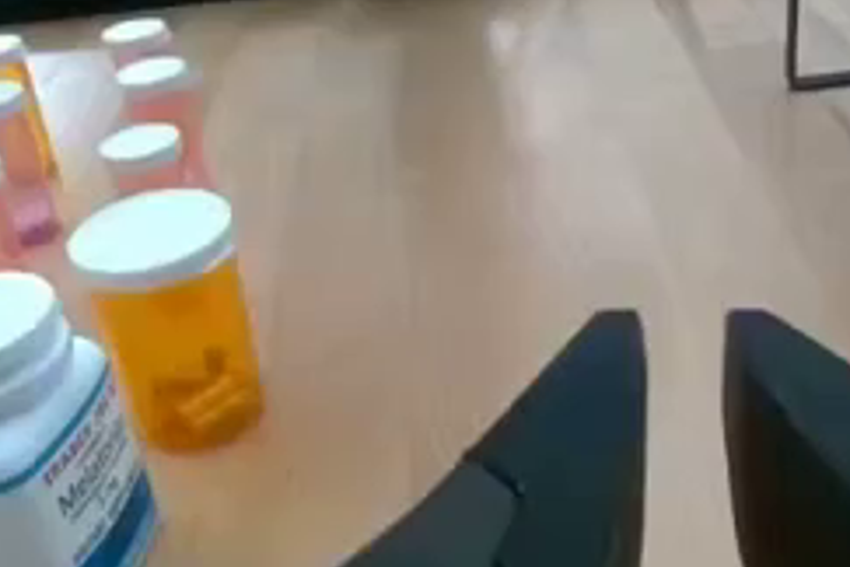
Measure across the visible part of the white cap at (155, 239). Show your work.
Actual size: about 4.2 cm
Edge pixels: (79, 265), (232, 214)
Size in pixels = sqrt((232 - 79)^2 + (265 - 214)^2) = 161 px
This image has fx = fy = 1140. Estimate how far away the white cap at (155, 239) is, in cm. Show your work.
Depth = focal length * actual size / size in pixels = 1140 * 4.2 / 161 = 29.7 cm
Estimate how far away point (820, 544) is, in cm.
8.0
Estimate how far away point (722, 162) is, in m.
0.47
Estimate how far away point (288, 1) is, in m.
0.69
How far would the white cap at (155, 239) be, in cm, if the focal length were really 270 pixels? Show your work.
Depth = focal length * actual size / size in pixels = 270 * 4.2 / 161 = 7.0 cm
